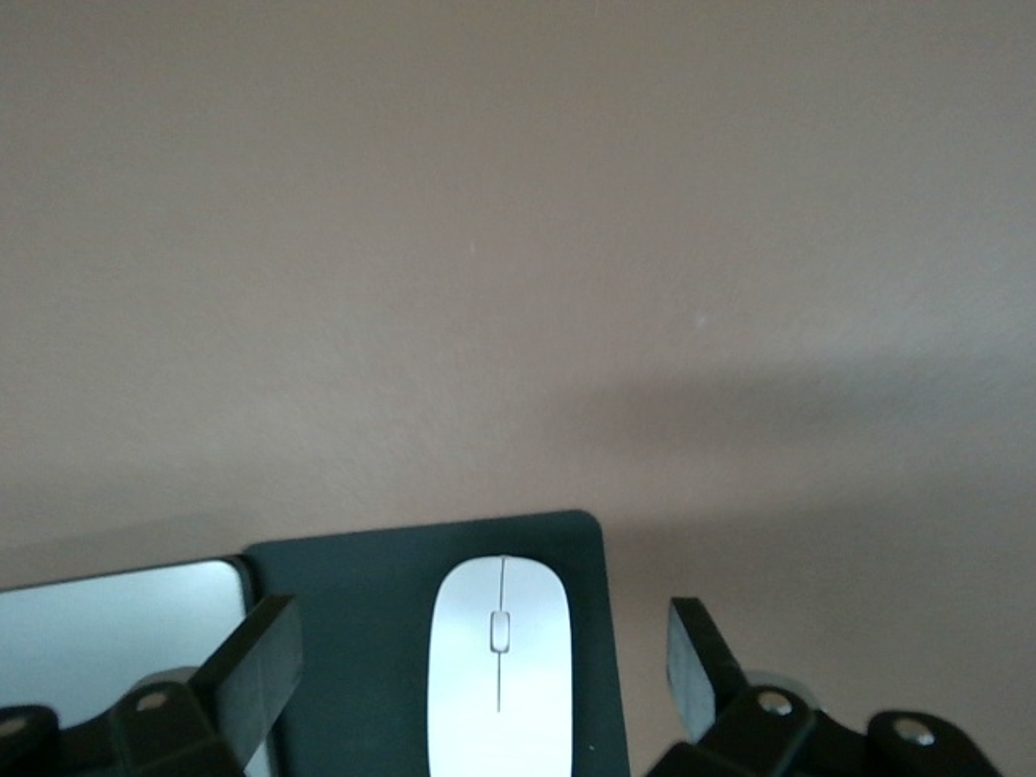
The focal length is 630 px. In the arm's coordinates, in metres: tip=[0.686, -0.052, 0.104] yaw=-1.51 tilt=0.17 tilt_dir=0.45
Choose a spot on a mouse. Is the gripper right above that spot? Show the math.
Mouse: pixel (502, 622)
Spot straight below the gripper: (514, 561)
Offset right in the picture ≈ -0.006 m
Offset up in the picture ≈ -0.025 m
Picture right, in the arm's axes = (cos(yaw), sin(yaw)) = (cos(-1.51), sin(-1.51)) = (0.061, -0.998)
Picture up, in the arm's axes = (-sin(yaw), cos(yaw)) = (0.998, 0.061)
Move = offset right × picture right + offset up × picture up = -0.006 × (0.061, -0.998) + (-0.025) × (0.998, 0.061) = (-0.025, 0.004) m
New position = tip + move = (0.686, -0.052) + (-0.025, 0.004) = (0.661, -0.048) m
Length of the move = √((-0.025)² + 0.004²) = 0.025 m
Lined up (within 0.02 m)? 0.025 ≥ 0.02, so no
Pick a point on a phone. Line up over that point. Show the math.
Phone: pixel (81, 640)
Spot straight below the gripper: (514, 561)
Offset right in the picture ≈ -0.188 m
Offset up in the picture ≈ -0.033 m
Picture right, in the arm's axes = (cos(yaw), sin(yaw)) = (cos(-1.51), sin(-1.51)) = (0.061, -0.998)
Picture up, in the arm's axes = (-sin(yaw), cos(yaw)) = (0.998, 0.061)
Move = offset right × picture right + offset up × picture up = -0.188 × (0.061, -0.998) + (-0.033) × (0.998, 0.061) = (-0.044, 0.186) m
New position = tip + move = (0.686, -0.052) + (-0.044, 0.186) = (0.642, 0.134) m
Length of the move = √((-0.044)² + 0.186²) = 0.191 m
Lined up before moving (within 0.02 m)? 0.191 ≥ 0.02, so no
